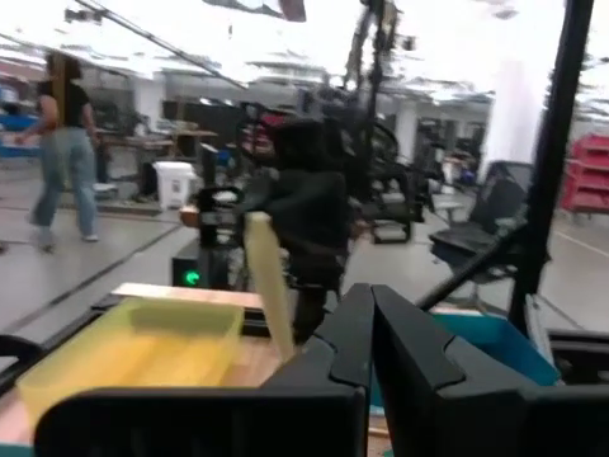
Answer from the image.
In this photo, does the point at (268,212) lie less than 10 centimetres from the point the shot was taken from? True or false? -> false
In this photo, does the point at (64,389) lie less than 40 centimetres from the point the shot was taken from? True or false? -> false
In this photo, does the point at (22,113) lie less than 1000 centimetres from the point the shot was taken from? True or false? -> true
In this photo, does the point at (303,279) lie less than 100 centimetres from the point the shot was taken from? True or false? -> true
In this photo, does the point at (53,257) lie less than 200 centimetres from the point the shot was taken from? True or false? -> false
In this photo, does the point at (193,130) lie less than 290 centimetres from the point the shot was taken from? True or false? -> false
